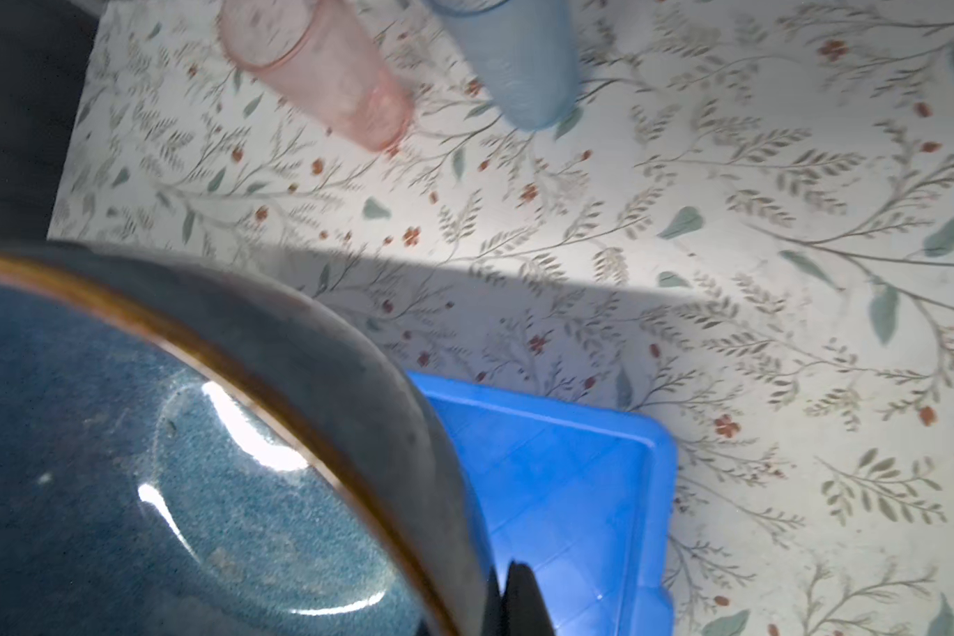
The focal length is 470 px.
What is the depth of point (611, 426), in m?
0.242
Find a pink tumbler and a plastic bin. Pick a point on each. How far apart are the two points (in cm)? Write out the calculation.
Pink tumbler: pixel (327, 53), depth ≈ 30.9 cm
Plastic bin: pixel (569, 468), depth ≈ 33.4 cm
Offset across the image ≈ 31.0 cm
Depth offset = 33.4 - 30.9 = 2.5 cm
Distance = √(offset across the image² + depth offset²) = √(31.0² + 2.5²) = 31.1 cm
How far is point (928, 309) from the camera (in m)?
0.282
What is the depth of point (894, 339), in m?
0.286
